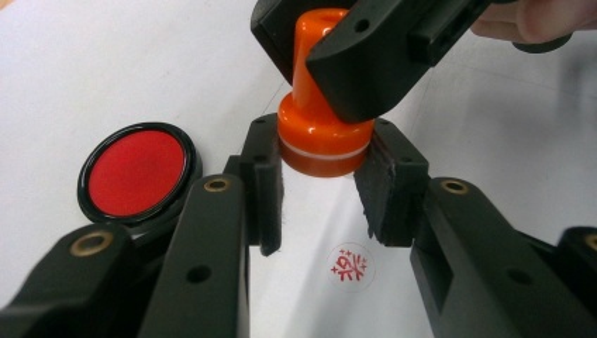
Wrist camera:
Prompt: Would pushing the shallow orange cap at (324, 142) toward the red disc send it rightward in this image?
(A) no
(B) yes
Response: (A) no

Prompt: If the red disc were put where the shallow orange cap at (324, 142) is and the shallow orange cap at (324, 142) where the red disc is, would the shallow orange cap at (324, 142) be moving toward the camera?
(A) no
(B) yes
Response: (A) no

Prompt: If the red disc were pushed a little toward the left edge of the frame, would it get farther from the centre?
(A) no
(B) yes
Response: (B) yes

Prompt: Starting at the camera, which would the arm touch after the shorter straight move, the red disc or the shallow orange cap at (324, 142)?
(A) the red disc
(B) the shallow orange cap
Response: (B) the shallow orange cap

